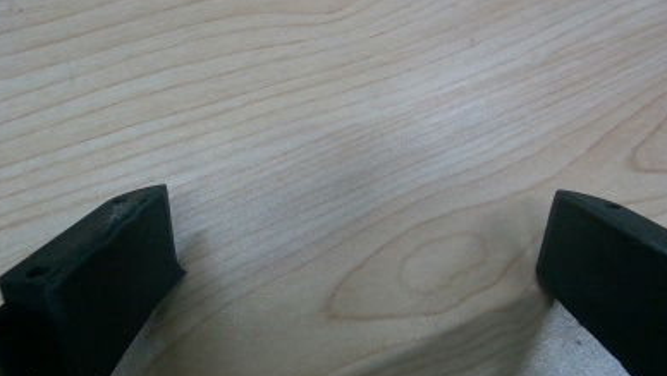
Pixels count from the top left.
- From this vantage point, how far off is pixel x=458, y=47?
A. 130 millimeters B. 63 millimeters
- A. 130 millimeters
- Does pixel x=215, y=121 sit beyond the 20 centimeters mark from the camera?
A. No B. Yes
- A. No
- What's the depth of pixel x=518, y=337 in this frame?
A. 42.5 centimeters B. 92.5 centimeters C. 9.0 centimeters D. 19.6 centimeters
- C. 9.0 centimeters
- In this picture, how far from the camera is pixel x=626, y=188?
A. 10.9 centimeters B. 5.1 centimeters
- A. 10.9 centimeters
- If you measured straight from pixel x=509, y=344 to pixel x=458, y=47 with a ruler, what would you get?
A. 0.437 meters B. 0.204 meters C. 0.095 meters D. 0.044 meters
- C. 0.095 meters
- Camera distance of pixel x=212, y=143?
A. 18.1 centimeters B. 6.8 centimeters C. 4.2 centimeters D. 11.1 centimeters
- D. 11.1 centimeters
